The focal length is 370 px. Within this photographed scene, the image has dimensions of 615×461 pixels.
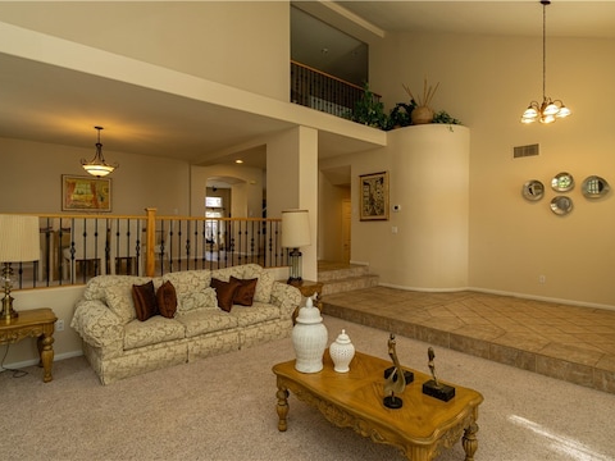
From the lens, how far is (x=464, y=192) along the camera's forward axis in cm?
662

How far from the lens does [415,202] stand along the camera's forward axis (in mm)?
6706

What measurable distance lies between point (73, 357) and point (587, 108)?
7376 millimetres

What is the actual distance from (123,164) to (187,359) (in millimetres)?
6200

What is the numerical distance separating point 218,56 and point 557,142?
17.0 ft

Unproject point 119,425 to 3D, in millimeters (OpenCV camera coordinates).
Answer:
(-1298, 1361, 2652)

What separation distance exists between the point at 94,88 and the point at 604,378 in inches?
236

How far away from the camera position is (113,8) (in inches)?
167

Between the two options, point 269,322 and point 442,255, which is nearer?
point 269,322

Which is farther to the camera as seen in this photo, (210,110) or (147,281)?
(210,110)

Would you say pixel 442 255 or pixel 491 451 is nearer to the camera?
pixel 491 451

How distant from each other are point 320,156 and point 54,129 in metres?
5.00

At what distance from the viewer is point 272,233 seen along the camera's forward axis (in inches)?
246

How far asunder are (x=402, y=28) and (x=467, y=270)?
5.07 m

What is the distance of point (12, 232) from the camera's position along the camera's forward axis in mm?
3364

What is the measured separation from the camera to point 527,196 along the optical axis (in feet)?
19.0

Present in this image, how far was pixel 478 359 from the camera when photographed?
12.4 ft

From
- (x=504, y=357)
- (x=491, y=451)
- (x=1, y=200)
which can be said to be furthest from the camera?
(x=1, y=200)

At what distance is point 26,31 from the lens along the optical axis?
3.69 m

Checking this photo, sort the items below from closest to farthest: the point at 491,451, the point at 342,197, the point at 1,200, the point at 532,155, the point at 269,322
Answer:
1. the point at 491,451
2. the point at 269,322
3. the point at 532,155
4. the point at 1,200
5. the point at 342,197

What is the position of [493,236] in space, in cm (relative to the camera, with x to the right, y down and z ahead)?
(330, 10, 627)

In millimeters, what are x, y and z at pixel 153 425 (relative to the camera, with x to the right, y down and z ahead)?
(-1068, 1363, 2640)

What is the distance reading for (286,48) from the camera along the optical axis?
230 inches
